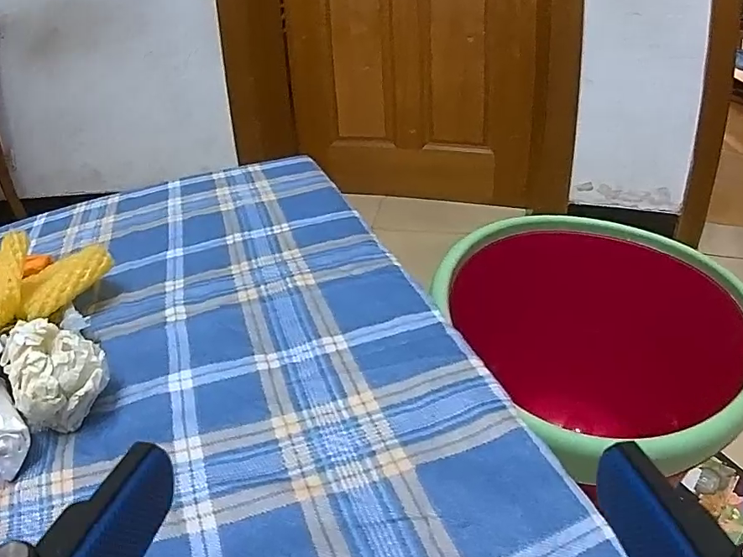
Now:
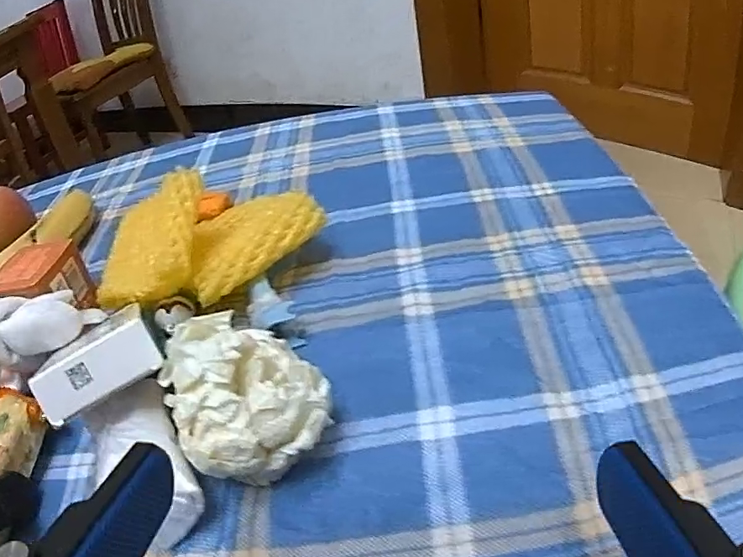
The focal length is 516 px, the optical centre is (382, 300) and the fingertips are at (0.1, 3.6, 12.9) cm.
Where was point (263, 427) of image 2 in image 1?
[61, 375]
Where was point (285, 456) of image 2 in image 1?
[78, 398]
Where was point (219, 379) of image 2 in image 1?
[34, 343]
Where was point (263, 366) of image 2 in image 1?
[62, 341]
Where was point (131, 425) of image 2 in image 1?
out of view
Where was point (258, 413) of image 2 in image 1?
[57, 366]
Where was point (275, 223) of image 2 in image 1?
[78, 266]
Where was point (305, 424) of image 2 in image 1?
[89, 377]
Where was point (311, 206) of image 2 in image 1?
[103, 253]
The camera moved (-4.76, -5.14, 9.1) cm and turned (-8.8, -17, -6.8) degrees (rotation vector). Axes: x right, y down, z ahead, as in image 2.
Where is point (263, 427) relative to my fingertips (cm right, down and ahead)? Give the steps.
Match in image 1: (61, 375)
Lens distortion: large, but it has little effect on this depth
Corrected for the turn = (61, 375) rotated by (8.8, 17, 6.8) degrees = (245, 265)
Disparity in y = 265 - 427 = -162 px
Pixels from centre = 265 - 300 = -35 px
Depth = (focal length * move down - pixels from centre * move ahead) / disparity = (516 * (-5.14) - (-35) * 9.1) / (-162) = (-2652.24 - (-318.5)) / (-162) = -2333.74 / (-162) = 14.4 cm
Right of the camera ~ -3.5 cm
Down from the camera ~ 3.7 cm
Offset = (right, down, depth) - fingertips = (-3.5, 3.7, 14.4) - (0.1, 3.6, 12.9) = (-3.6, 0.1, 1.5) cm
Would the fingertips close on that exact spot? maybe
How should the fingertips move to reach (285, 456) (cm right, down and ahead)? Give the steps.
Match in image 1: (78, 398)
Lens distortion: large, but it has little effect on this depth
Corrected for the turn = (78, 398) rotated by (8.8, 17, 6.8) degrees = (257, 287)
Disparity in y = 287 - 456 = -169 px
Pixels from centre = 287 - 300 = -13 px
Depth = (focal length * move down - pixels from centre * move ahead) / disparity = (516 * (-5.14) - (-13) * 9.1) / (-169) = (-2652.24 - (-118.3)) / (-169) = -2533.94 / (-169) = 15.0 cm
Right of the camera ~ -2.9 cm
Down from the camera ~ 4.7 cm
Offset = (right, down, depth) - fingertips = (-2.9, 4.7, 15.0) - (0.1, 3.6, 12.9) = (-3.0, 1.1, 2.1) cm
Would the fingertips close on that exact spot? no
